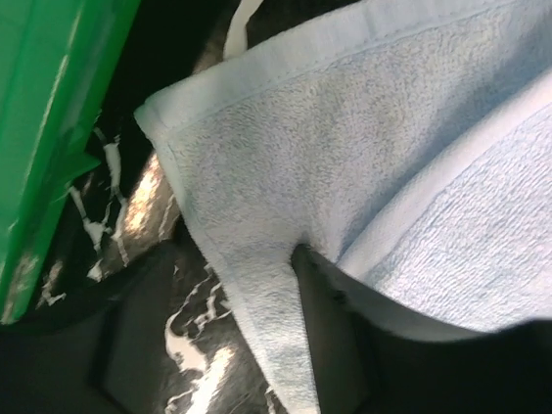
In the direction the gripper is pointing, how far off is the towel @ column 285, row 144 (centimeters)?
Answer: Approx. 2.2 centimeters
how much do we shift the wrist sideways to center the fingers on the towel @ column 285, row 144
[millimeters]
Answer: 18 millimeters to the right
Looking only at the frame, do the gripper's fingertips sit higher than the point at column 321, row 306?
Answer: Yes
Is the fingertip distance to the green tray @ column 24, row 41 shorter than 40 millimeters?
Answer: No
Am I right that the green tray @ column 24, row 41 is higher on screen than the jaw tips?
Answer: Yes
